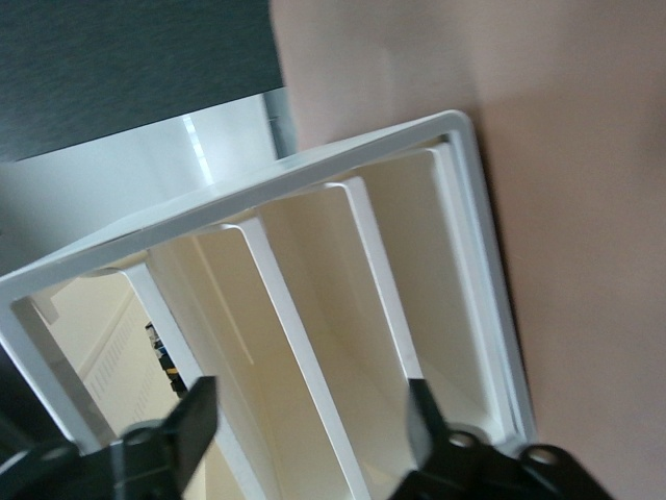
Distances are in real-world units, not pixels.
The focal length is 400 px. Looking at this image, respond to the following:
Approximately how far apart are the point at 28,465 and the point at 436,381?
0.351m

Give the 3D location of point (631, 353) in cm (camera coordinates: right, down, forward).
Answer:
(16.0, 5.4, 21.6)

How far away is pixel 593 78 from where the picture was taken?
0.183 metres

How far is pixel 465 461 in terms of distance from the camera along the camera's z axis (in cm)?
10.1

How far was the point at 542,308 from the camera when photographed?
0.892 feet

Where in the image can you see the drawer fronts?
(312, 302)

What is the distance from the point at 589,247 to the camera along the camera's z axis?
0.713 ft

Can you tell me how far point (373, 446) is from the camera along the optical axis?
0.367 metres

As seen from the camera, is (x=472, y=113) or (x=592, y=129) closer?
(x=592, y=129)

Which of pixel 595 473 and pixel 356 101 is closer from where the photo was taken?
pixel 595 473

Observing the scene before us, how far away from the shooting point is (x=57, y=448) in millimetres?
102

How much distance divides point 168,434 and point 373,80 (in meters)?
0.349

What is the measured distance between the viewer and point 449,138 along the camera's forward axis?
0.262m

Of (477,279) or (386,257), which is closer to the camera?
(386,257)

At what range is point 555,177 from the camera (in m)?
0.222

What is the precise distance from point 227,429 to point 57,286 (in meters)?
0.138

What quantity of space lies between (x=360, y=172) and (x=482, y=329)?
0.157 meters

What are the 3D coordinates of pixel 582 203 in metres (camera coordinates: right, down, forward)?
(0.130, -0.027, 0.212)
